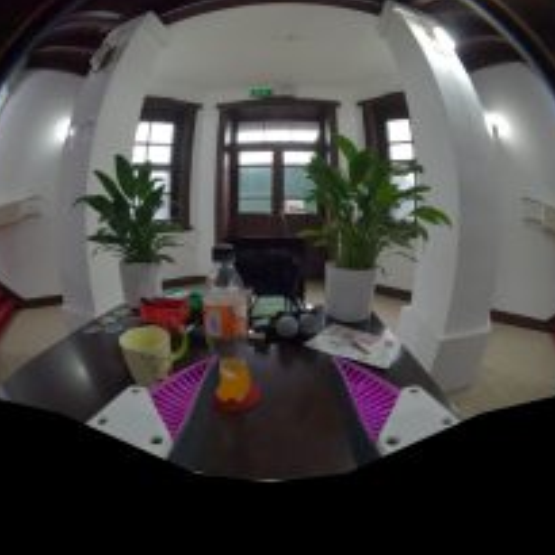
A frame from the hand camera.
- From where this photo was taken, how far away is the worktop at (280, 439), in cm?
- It's roughly 26.8 cm from the lens.
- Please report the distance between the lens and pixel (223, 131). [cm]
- Its depth is about 308.9 cm.
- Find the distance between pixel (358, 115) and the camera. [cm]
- Its depth is about 292.1 cm.
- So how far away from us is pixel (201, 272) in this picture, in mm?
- It's about 3615 mm away.
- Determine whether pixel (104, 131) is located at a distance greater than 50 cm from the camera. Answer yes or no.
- yes
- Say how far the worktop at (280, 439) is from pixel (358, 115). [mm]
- ~4053 mm
